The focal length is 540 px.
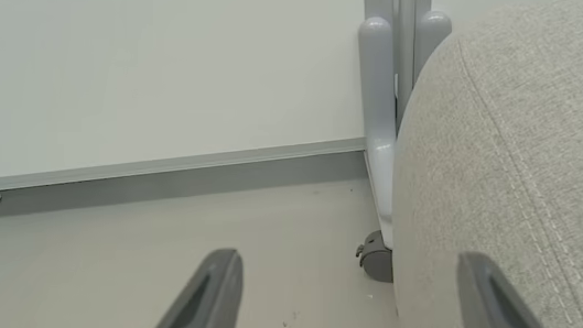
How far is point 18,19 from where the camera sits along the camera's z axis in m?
0.636

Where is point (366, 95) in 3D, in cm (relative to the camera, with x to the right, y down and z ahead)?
(9.4, -8.4, 67.7)

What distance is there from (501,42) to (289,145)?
0.435m

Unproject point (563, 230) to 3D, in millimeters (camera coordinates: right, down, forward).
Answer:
(103, 25, 197)

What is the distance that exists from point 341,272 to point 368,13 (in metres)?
0.301

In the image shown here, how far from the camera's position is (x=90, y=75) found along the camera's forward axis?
0.674 m

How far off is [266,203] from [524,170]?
54.3 cm

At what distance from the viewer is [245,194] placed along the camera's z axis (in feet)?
2.554

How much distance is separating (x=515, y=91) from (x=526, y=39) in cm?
5.3

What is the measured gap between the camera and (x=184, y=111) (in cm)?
70.3

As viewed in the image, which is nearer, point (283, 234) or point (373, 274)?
point (373, 274)

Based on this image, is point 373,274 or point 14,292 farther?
point 14,292

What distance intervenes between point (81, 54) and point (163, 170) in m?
0.179

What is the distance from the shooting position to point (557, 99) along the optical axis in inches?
9.90

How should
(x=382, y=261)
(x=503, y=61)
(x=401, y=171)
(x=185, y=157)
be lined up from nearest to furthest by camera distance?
1. (x=503, y=61)
2. (x=401, y=171)
3. (x=382, y=261)
4. (x=185, y=157)

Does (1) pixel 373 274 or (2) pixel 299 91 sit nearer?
(1) pixel 373 274

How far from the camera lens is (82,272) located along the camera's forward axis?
69.6 centimetres

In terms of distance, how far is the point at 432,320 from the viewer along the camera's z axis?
0.860 ft

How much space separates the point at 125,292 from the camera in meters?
0.655

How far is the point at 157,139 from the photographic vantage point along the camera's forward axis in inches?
28.56

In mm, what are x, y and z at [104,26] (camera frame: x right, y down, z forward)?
(-210, -153, 642)

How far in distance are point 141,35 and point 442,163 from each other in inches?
18.04

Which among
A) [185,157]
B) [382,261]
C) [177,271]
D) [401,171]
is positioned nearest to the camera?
[401,171]
